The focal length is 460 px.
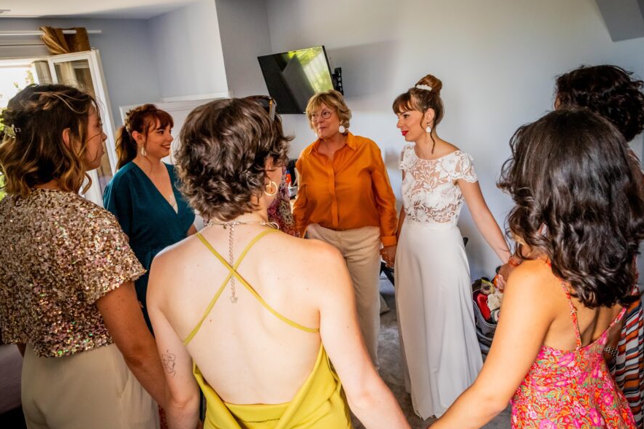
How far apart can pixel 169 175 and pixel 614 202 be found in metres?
1.96

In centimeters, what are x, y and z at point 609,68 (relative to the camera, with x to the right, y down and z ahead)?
(101, -52, 158)

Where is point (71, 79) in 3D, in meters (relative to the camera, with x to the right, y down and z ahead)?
(-2.50, -1.35, 4.65)

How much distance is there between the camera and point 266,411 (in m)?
1.06

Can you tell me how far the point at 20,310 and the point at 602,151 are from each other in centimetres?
151

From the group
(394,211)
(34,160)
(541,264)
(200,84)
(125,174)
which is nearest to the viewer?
(541,264)

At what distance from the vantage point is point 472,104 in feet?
10.5

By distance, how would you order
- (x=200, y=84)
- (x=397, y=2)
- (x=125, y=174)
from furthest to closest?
(x=200, y=84), (x=397, y=2), (x=125, y=174)

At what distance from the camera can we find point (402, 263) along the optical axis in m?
2.41

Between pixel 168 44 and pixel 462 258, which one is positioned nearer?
pixel 462 258

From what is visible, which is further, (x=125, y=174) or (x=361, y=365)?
(x=125, y=174)

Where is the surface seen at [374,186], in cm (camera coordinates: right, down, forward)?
(30, -16, 264)

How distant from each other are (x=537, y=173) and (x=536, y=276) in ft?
0.73

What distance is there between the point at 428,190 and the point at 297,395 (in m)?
1.43

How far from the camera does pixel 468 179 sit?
2.16 m

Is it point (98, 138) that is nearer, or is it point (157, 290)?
point (157, 290)

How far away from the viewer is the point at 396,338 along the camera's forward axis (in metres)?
3.17

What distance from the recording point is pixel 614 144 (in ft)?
2.97

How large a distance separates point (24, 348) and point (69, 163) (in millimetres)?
710

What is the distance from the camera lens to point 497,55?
9.83 ft

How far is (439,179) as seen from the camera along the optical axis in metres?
2.20

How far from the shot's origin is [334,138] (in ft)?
8.49

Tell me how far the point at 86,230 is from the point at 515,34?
109 inches
